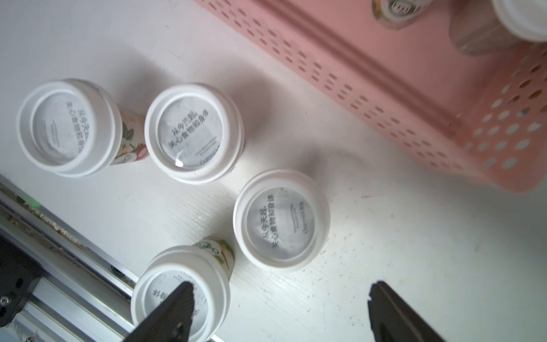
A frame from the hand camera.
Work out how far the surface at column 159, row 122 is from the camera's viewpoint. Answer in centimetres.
15.9 centimetres
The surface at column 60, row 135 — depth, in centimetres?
16.4 centimetres
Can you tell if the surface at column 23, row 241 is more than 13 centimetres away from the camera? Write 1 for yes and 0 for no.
1
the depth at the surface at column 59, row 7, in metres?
0.241 metres
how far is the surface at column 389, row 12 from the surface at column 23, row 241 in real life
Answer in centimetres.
43.7 centimetres
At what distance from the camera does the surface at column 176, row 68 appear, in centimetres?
23.4 centimetres
